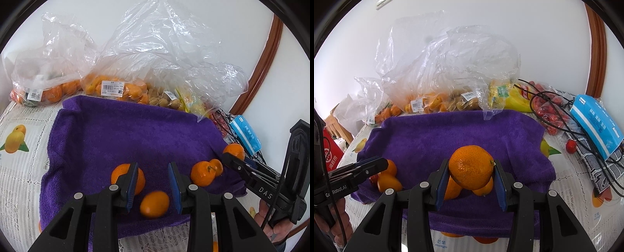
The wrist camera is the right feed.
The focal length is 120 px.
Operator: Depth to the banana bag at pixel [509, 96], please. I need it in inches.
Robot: 10.7 inches, roughly.
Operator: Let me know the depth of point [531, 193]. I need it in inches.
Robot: Looks like 2.6 inches.
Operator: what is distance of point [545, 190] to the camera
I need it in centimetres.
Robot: 11.7 centimetres, roughly.
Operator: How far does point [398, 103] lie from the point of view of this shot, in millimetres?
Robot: Approximately 306 millimetres.
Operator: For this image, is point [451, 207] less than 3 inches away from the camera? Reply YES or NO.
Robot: NO.
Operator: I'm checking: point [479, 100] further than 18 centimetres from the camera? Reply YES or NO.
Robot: YES.
